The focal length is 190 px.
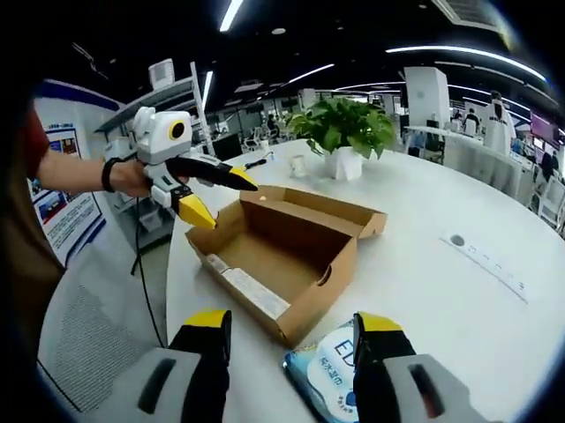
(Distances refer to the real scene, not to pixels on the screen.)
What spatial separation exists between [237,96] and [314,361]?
6.963m

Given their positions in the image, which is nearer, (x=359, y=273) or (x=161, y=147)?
(x=161, y=147)

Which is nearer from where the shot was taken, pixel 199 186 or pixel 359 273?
pixel 359 273

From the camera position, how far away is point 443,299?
0.207m

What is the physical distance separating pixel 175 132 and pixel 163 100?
267.8cm

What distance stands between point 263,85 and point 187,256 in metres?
6.384

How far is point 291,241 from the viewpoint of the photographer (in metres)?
0.359

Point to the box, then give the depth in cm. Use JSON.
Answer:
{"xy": [282, 255], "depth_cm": 36.5}

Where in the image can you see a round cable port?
[456, 240]

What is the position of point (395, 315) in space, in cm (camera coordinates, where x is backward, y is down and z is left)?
(-21.7, 12.7, -15.0)

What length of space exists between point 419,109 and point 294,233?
581.8cm

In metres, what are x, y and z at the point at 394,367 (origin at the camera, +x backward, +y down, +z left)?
(-0.046, 0.052, -0.038)

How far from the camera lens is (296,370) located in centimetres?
14.4

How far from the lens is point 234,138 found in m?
2.491

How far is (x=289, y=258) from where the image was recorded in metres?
0.355

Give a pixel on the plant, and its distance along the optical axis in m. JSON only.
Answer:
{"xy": [349, 132], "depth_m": 0.518}

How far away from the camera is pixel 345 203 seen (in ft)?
1.357

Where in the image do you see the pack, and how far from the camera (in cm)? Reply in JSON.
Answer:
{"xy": [331, 370], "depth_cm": 12.8}

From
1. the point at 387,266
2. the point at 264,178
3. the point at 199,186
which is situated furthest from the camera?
the point at 199,186

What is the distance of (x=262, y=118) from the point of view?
5.628 m

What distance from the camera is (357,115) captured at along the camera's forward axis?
0.484m
